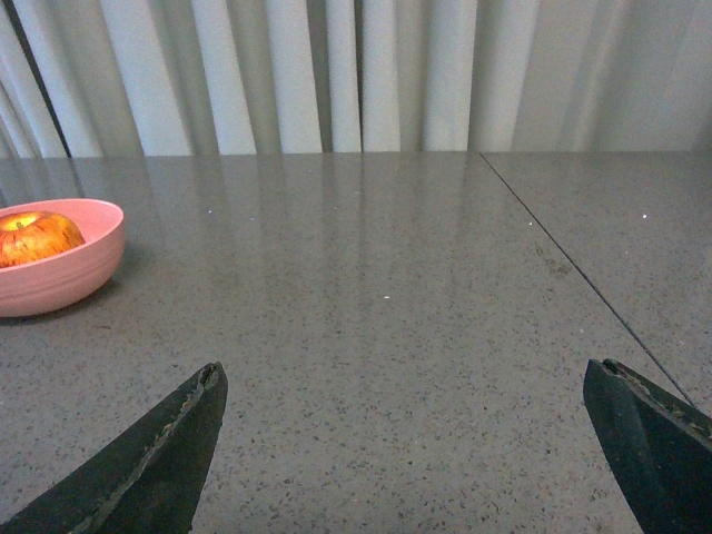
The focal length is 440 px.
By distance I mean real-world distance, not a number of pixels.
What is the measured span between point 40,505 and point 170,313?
0.292 meters

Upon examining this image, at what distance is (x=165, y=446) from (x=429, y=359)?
0.229 metres

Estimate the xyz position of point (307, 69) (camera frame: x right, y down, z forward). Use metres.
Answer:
(-0.074, -0.306, 0.665)

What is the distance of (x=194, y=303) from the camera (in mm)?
346

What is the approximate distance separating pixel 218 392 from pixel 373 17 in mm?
656

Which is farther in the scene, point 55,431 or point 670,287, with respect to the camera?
point 670,287

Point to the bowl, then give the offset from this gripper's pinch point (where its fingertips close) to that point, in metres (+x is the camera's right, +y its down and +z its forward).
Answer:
(56, 261), offset (-0.208, -0.029, 0.191)

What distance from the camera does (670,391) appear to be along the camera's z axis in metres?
0.262

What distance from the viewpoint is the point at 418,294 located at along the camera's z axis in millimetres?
355

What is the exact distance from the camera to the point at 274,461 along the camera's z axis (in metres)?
0.223

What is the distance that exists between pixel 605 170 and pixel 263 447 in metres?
0.605

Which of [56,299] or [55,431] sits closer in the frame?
[55,431]

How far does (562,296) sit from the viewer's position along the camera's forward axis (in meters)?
0.350

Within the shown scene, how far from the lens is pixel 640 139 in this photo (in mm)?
731

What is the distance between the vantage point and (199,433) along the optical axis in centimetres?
8.5

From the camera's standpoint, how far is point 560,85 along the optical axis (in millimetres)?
689

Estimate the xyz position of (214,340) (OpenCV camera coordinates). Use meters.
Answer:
(-0.098, 0.047, 0.306)

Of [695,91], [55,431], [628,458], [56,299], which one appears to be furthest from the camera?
[695,91]
